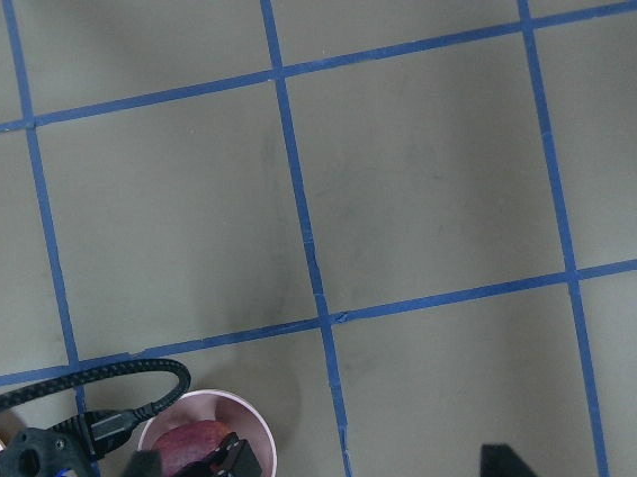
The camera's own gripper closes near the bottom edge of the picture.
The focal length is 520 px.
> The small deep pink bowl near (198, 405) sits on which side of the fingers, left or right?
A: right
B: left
B
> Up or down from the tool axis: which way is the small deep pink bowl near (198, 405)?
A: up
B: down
B
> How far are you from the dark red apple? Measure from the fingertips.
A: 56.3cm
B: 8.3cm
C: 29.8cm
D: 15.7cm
C
